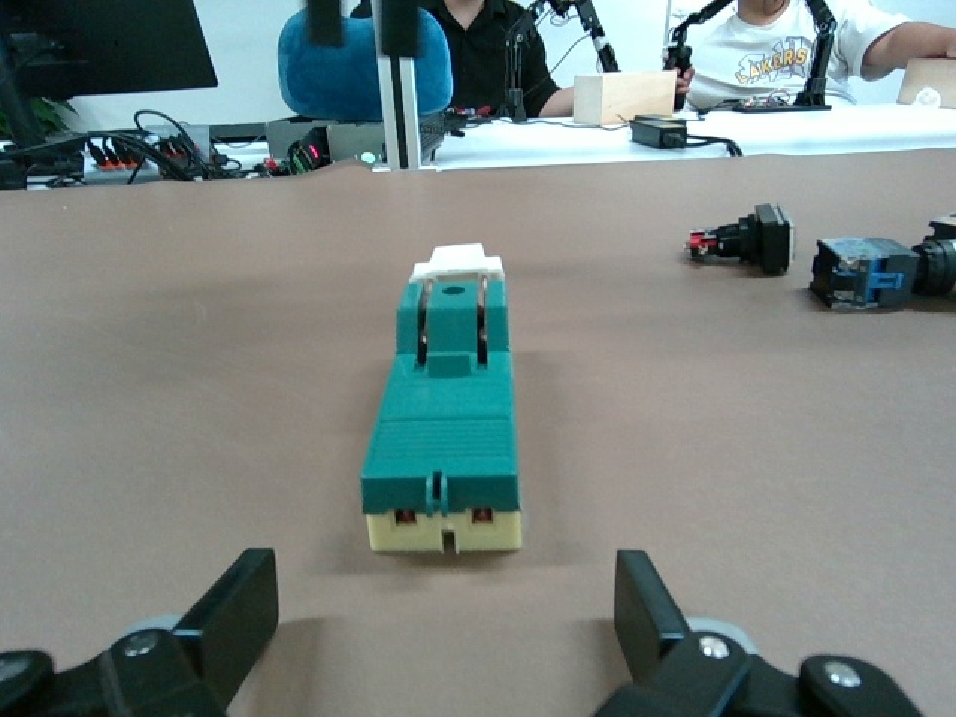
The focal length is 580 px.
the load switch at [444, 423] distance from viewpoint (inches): 7
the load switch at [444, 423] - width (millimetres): 42
